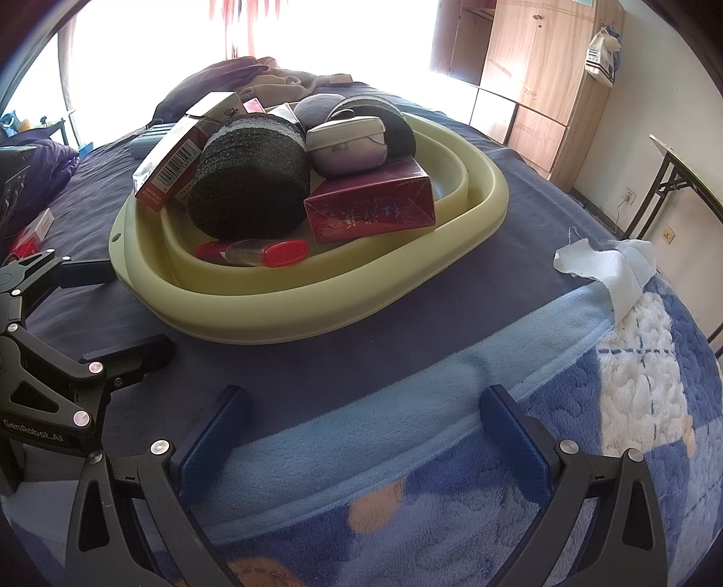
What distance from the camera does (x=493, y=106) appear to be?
1.24 metres

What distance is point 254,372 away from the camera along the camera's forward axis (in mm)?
113

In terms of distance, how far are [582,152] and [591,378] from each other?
70.75 inches

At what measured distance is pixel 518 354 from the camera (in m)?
0.12

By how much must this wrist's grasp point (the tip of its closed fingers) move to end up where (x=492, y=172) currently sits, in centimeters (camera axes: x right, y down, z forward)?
(7.8, -12.2, 2.1)

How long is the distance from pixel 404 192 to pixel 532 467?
0.370 feet

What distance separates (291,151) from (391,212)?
59 mm

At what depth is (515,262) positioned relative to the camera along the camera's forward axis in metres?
0.16

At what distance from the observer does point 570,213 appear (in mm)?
195

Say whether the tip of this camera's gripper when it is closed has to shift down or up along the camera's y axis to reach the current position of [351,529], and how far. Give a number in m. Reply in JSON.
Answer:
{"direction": "down", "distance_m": 0.039}

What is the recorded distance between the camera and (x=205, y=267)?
11.0 centimetres

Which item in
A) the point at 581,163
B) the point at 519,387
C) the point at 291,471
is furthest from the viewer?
the point at 581,163

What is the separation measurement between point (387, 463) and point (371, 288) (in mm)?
64

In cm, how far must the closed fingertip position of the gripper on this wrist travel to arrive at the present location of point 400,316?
3.5

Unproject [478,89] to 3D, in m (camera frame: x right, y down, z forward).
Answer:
(0.693, -1.374, 1.254)

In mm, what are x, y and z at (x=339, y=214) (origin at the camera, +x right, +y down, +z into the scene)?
(-13, -40, 116)

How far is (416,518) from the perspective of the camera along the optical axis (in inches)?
2.92

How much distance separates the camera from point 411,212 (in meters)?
0.11

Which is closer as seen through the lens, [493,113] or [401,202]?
[401,202]

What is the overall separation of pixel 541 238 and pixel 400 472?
182 millimetres

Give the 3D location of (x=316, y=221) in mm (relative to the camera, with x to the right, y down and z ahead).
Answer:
(-23, -38, 118)

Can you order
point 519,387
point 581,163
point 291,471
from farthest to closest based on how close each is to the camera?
point 581,163 > point 519,387 > point 291,471

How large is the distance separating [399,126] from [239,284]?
0.436 ft

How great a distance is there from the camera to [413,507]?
77mm

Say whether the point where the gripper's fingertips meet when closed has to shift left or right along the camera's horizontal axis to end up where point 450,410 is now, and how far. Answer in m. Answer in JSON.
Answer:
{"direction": "right", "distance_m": 0.031}

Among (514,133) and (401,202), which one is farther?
(514,133)
